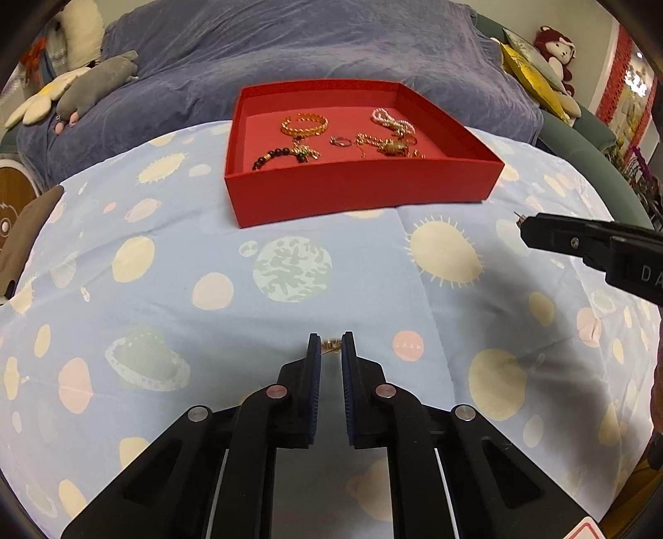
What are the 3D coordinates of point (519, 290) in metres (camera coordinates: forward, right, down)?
(0.173, 0.155, 0.010)

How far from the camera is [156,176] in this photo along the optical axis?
0.223 m

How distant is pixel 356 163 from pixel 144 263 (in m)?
0.175

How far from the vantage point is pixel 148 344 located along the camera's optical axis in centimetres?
13.0

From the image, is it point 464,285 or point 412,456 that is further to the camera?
point 464,285

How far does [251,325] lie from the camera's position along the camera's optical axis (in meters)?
0.145

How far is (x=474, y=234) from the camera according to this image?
0.202 meters

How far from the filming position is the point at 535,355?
0.142m

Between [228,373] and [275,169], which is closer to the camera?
[228,373]

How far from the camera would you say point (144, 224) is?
0.182m

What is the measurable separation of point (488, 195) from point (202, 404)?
0.969ft

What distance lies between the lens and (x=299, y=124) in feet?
0.946

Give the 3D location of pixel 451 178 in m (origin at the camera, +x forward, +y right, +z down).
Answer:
(0.189, 0.100, -0.085)

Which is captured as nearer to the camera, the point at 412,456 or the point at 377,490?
the point at 412,456

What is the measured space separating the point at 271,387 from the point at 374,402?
34mm

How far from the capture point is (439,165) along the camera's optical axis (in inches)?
6.90

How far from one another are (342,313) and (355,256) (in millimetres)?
44
